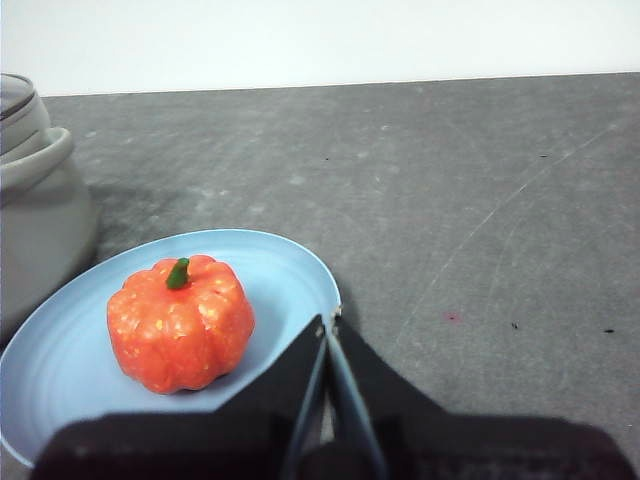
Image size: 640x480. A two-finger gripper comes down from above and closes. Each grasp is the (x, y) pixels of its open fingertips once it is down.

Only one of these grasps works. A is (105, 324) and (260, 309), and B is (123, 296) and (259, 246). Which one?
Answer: A

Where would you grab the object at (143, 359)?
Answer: [[97, 350], [254, 287]]

